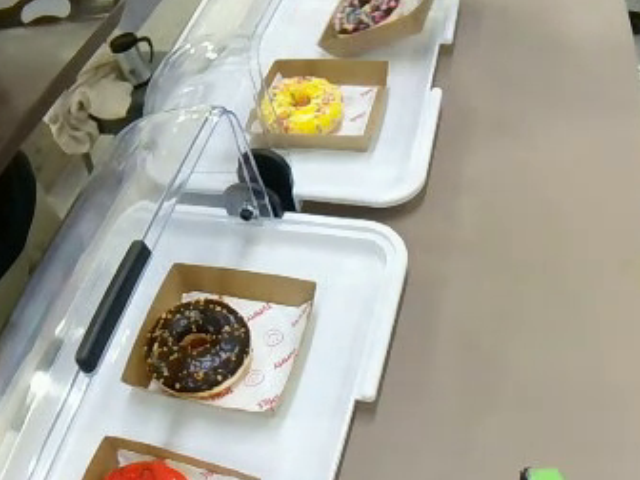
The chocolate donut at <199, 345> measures four inches across.
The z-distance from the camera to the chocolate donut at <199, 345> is twenty-three inches.
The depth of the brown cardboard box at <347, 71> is thirty-one inches.
